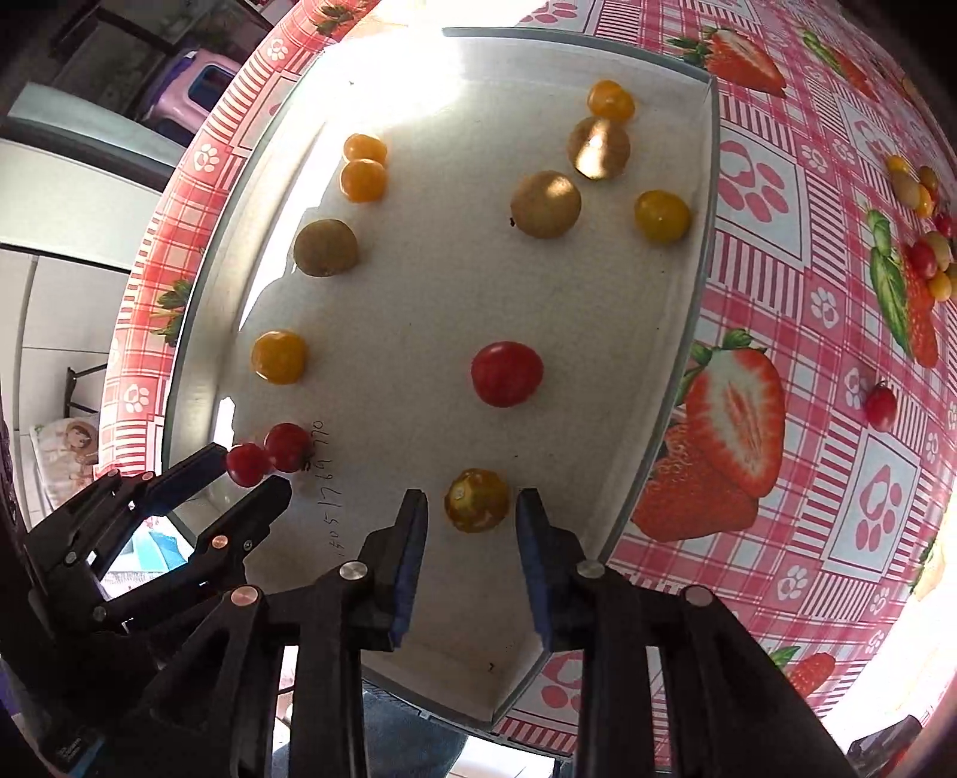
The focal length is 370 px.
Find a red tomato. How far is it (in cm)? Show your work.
Position in the image: (506, 371)
Endpoints: (471, 374), (542, 374)
Size in pixels = 542 − 471 = 71 px
True size ≈ 2.4 cm
Distance = focal length × true size ÷ size in pixels = 370 × 2.4 ÷ 71 = 12.5 cm
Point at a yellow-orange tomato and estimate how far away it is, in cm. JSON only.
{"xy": [363, 179], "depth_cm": 13.5}
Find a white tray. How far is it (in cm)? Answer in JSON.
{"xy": [470, 109], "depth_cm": 13.7}
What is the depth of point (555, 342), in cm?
13.1
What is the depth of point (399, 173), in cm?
14.6
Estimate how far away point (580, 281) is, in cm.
12.8
